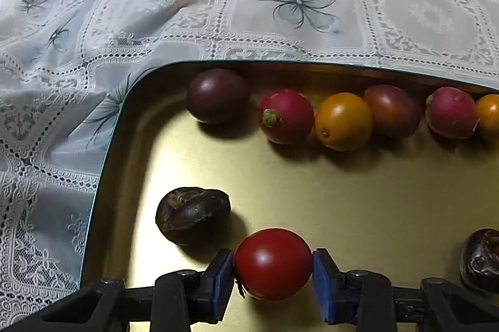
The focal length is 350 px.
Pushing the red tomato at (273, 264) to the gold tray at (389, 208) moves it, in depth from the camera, farther
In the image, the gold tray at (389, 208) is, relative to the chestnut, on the right.
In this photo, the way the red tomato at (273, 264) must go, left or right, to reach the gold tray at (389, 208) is right.
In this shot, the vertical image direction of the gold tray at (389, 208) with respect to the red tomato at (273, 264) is up.
